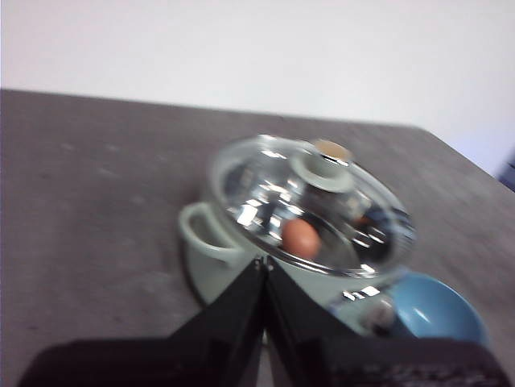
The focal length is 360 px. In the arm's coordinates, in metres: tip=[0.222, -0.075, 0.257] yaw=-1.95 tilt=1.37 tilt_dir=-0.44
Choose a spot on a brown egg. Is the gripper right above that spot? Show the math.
Brown egg: pixel (301, 239)
Spot straight below the gripper: below the picture
Error right in the picture ≈ 0.093 m
Error up in the picture ≈ 0.243 m
Picture right, in the arm's axes = (cos(yaw), sin(yaw)) = (cos(-1.95), sin(-1.95)) = (-0.370, -0.929)
Picture up, in the arm's axes = (-sin(yaw), cos(yaw)) = (0.929, -0.370)
Move = error right * picture right + error up * picture up = 0.093 * (-0.370, -0.929) + 0.243 * (0.929, -0.370) = (0.191, -0.176) m
New position = tip + move = (0.222, -0.075) + (0.191, -0.176) = (0.413, -0.251) m
Length of the move = sqrt(0.191^2 + (-0.176)^2) = 0.260 m
Lined up (within 0.02 m)? 0.260 >= 0.02, so no
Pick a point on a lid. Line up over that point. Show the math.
Lid: pixel (270, 181)
Spot straight below the gripper: below the picture
Error right in the picture ≈ 0.050 m
Error up in the picture ≈ 0.323 m
Picture right, in the arm's axes = (cos(yaw), sin(yaw)) = (cos(-1.95), sin(-1.95)) = (-0.370, -0.929)
Picture up, in the arm's axes = (-sin(yaw), cos(yaw)) = (0.929, -0.370)
Move = error right * picture right + error up * picture up = 0.050 * (-0.370, -0.929) + 0.323 * (0.929, -0.370) = (0.282, -0.166) m
New position = tip + move = (0.222, -0.075) + (0.282, -0.166) = (0.504, -0.241) m
Length of the move = sqrt(0.282^2 + (-0.166)^2) = 0.327 m
Lined up to begin with (within 0.02 m)? 0.327 >= 0.02, so no
